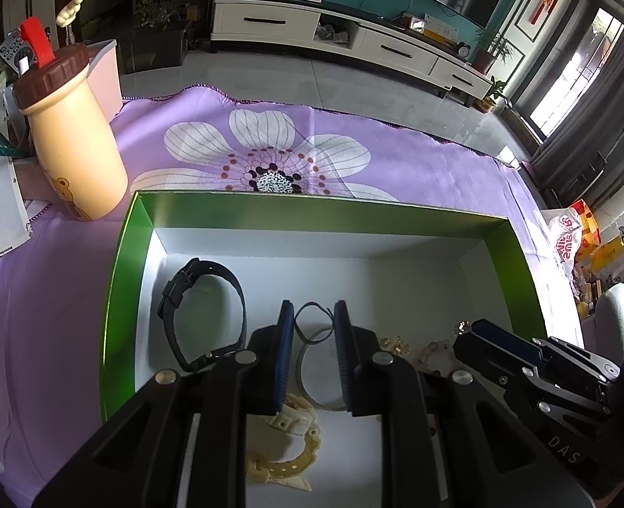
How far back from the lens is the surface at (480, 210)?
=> 296 mm.
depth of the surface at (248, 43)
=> 1161 mm.
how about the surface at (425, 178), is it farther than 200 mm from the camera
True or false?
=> True.
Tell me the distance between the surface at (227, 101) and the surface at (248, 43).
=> 1418 mm.
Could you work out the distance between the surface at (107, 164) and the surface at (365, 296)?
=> 231 mm.
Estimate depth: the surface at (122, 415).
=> 48 mm.
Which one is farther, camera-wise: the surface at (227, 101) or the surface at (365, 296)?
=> The surface at (227, 101).
